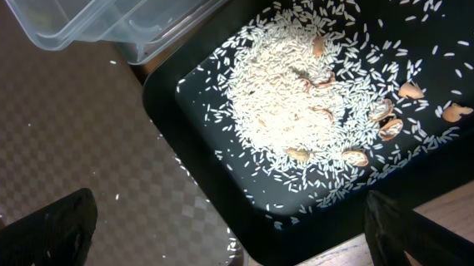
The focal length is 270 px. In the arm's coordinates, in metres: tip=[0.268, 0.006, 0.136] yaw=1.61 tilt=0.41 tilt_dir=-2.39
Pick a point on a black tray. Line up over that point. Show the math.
Black tray: pixel (458, 162)
Going straight down, the gripper lands at: (272, 136)
Error right in the picture ≈ 0.129 m
Error up in the picture ≈ -0.007 m
Picture right, in the arm's axes = (cos(yaw), sin(yaw)) = (cos(1.61), sin(1.61)) = (-0.039, 0.999)
Picture up, in the arm's axes = (-sin(yaw), cos(yaw)) = (-0.999, -0.039)
Move = error right × picture right + error up × picture up = 0.129 × (-0.039, 0.999) + (-0.007) × (-0.999, -0.039) = (0.002, 0.129) m
Goal = tip + move = (0.268, 0.006) + (0.002, 0.129) = (0.270, 0.135) m
Length of the move = √(0.002² + 0.129²) = 0.129 m
Lined up to begin with (within 0.02 m)? 0.129 ≥ 0.02, so no
